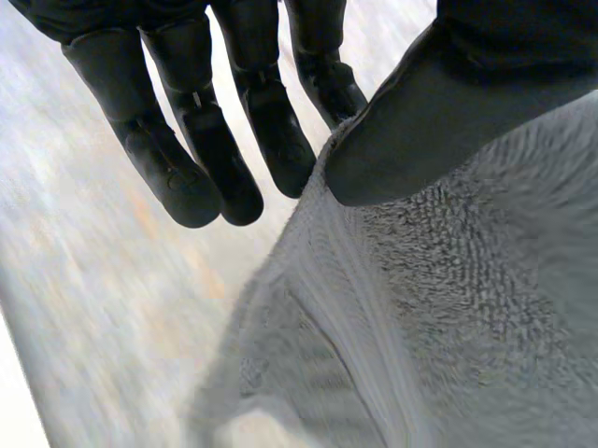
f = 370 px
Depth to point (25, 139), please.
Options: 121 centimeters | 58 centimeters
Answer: 58 centimeters
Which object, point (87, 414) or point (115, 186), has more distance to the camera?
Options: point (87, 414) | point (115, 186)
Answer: point (115, 186)
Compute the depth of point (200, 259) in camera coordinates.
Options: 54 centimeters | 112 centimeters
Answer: 54 centimeters
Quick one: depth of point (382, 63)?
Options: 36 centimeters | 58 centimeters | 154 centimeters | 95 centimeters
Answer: 58 centimeters
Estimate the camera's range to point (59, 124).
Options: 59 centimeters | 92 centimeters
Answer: 59 centimeters
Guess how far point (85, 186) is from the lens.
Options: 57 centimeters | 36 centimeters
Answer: 57 centimeters
